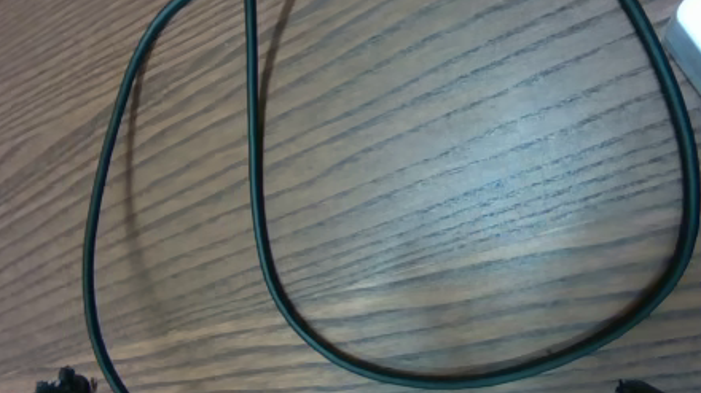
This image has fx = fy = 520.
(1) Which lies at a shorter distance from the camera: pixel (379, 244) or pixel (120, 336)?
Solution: pixel (379, 244)
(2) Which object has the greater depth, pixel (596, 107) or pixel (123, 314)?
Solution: pixel (123, 314)
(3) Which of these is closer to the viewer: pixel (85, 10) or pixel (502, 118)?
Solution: pixel (502, 118)
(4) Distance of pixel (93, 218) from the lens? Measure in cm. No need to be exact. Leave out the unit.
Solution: 24
